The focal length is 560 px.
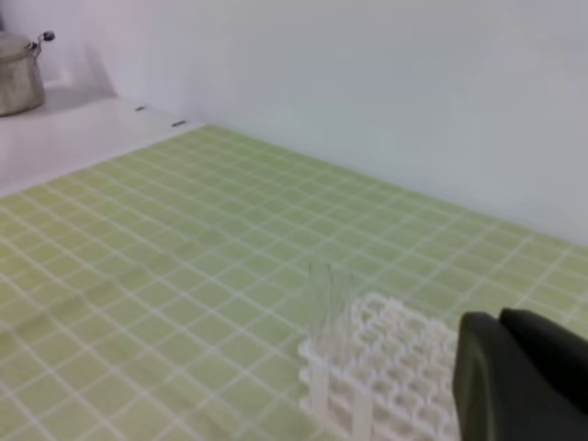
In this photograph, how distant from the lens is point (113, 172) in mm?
926

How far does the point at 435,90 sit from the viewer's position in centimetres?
75.3

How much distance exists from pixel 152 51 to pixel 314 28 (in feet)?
1.52

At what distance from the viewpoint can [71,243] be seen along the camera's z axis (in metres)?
0.72

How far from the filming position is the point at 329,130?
91.5cm

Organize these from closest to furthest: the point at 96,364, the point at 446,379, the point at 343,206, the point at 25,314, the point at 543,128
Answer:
the point at 446,379
the point at 96,364
the point at 25,314
the point at 543,128
the point at 343,206

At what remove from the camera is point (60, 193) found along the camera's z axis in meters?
0.86

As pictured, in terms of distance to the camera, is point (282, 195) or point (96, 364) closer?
point (96, 364)

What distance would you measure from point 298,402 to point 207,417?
0.255 ft

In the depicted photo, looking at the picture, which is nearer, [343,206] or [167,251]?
[167,251]

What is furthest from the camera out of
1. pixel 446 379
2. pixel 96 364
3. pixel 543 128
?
pixel 543 128

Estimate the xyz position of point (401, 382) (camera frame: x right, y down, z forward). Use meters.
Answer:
(0.086, 0.108, 0.415)

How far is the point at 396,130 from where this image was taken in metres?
0.82

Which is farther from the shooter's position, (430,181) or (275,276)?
(430,181)

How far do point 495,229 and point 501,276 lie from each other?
0.367 ft

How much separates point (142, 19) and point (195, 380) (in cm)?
89.5

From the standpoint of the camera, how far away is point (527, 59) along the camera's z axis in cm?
65.3

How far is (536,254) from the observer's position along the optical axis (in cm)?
68.0

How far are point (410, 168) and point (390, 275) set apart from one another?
0.809 ft

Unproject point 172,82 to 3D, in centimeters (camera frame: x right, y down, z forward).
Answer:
(-23.4, -32.1, 117.2)

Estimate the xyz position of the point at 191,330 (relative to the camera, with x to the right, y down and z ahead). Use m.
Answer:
(-0.094, 0.096, 0.568)

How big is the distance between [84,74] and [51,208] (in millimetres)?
739

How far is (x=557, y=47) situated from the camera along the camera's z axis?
624 mm
